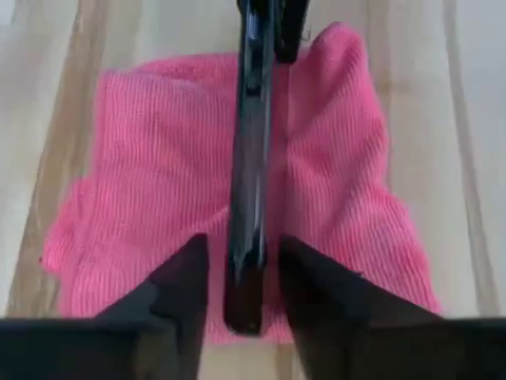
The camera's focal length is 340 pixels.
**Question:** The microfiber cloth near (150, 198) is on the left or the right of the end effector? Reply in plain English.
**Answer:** From what I can see, left.

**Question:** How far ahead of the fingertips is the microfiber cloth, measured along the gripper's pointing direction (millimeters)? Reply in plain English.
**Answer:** Estimated 44 mm.

